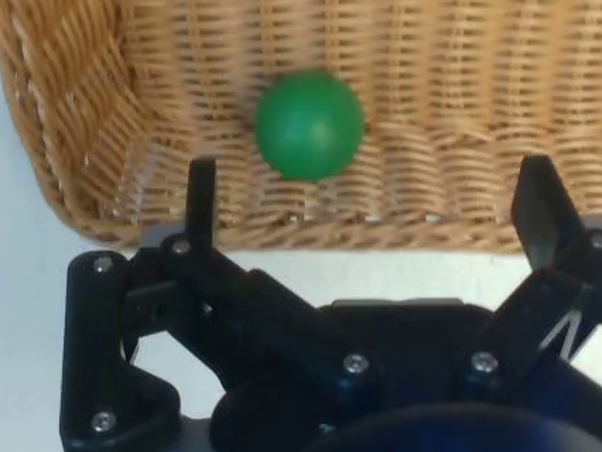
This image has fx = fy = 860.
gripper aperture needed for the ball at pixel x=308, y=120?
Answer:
4.4 cm
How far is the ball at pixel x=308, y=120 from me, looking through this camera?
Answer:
33.3 cm
